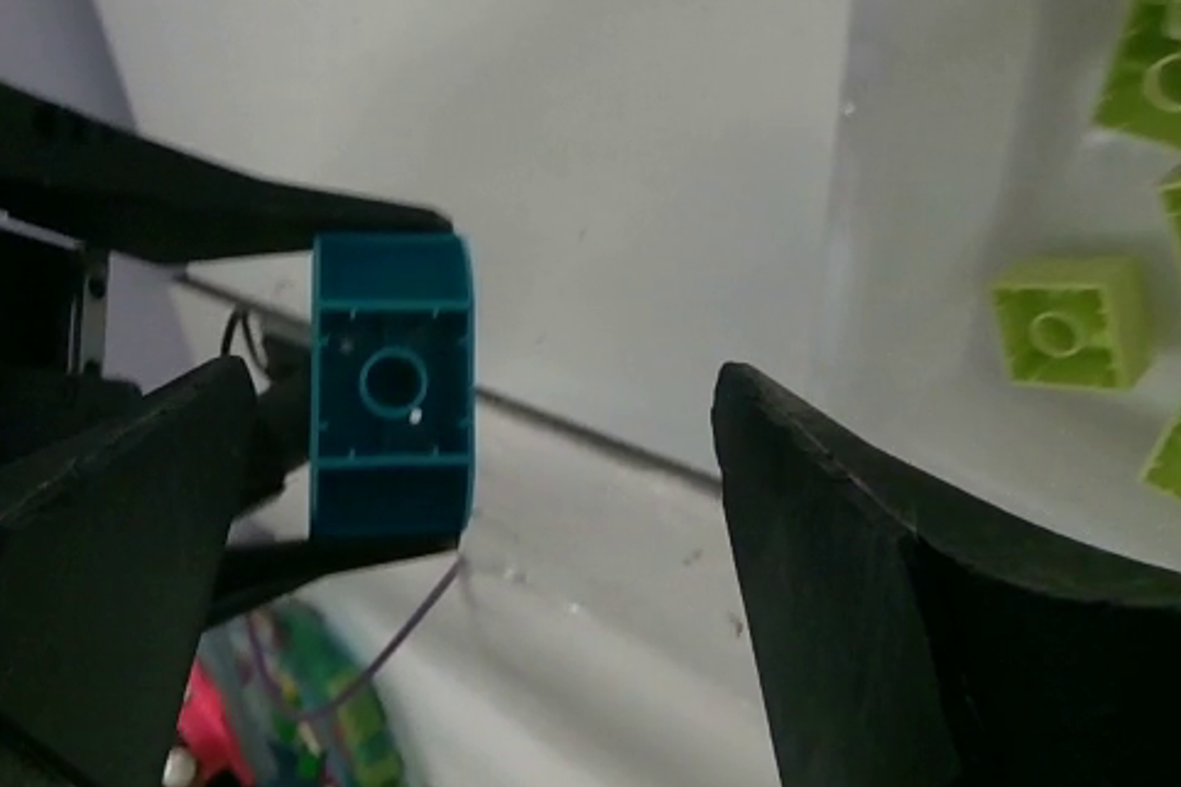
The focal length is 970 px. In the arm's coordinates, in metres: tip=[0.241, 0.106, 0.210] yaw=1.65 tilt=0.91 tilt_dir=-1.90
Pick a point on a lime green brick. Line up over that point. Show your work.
Lime green brick: pixel (1069, 310)
Where the gripper would land: (934, 138)
Gap right in the image ≈ 0.028 m
Gap up in the image ≈ -0.051 m
Image right, in the arm's axes = (cos(yaw), sin(yaw)) = (cos(1.65), sin(1.65)) = (-0.079, 0.997)
Image up, in the arm's axes = (-sin(yaw), cos(yaw)) = (-0.997, -0.079)
Move = gap right * image right + gap up * image up = 0.028 * (-0.079, 0.997) + (-0.051) * (-0.997, -0.079) = (0.049, 0.032) m
New position = tip + move = (0.241, 0.106) + (0.049, 0.032) = (0.290, 0.138) m
Distance to move = sqrt(0.049^2 + 0.032^2) = 0.059 m
Lined up already (within 0.02 m)? 0.059 >= 0.02, so no
